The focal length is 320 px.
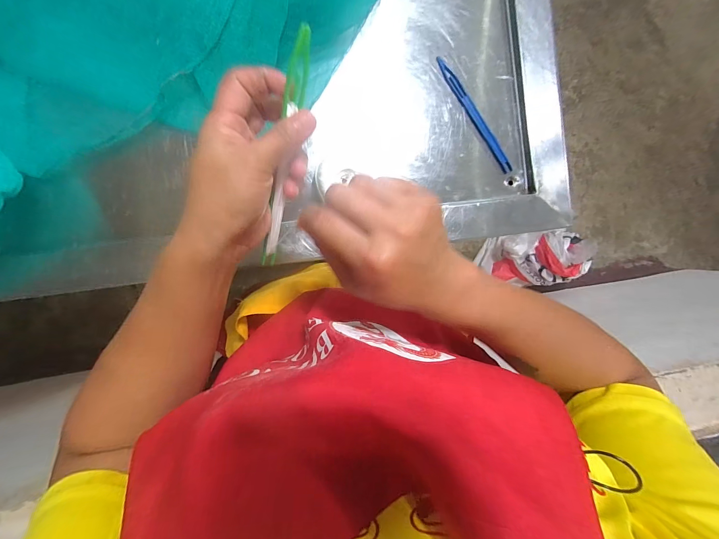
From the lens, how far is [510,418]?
17.4 centimetres

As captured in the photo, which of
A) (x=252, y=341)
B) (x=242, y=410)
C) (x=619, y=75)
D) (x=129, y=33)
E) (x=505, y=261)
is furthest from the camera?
(x=619, y=75)

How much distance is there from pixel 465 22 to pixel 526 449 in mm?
514

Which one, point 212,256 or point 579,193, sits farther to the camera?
point 579,193

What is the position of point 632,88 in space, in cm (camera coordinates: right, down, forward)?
(113.2, -75.1, 131.1)

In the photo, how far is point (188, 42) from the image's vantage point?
0.358 m

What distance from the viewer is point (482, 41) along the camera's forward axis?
43.7 cm

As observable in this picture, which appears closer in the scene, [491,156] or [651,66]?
[491,156]

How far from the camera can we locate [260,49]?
37.4cm

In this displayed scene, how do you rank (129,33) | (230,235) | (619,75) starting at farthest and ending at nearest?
1. (619,75)
2. (129,33)
3. (230,235)

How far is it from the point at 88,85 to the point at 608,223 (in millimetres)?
1681

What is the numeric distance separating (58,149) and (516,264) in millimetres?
1170

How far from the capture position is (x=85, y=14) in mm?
351

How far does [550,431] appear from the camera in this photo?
179 mm

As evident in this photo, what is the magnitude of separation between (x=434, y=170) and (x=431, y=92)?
0.355ft

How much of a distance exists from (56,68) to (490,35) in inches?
21.54

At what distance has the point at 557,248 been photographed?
102.8 cm

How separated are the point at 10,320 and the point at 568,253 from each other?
2013 mm

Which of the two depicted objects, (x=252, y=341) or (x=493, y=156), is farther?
(x=493, y=156)

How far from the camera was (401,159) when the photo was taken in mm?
444

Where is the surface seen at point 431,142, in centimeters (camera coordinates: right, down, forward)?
(10.1, -17.8, 44.3)

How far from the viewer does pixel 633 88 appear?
4.299 feet

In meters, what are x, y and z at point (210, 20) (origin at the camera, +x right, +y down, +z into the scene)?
(-0.169, -0.283, 0.359)
